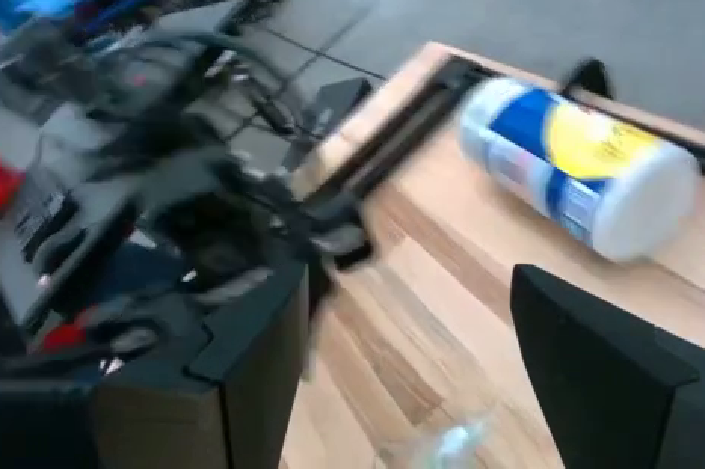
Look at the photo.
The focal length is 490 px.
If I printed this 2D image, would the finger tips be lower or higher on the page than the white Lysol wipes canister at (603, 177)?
lower

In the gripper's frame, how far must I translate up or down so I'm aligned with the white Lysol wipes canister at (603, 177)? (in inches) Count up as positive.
-2.5

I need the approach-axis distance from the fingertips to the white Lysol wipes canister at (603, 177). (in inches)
10.8

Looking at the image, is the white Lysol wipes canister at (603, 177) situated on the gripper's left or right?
right

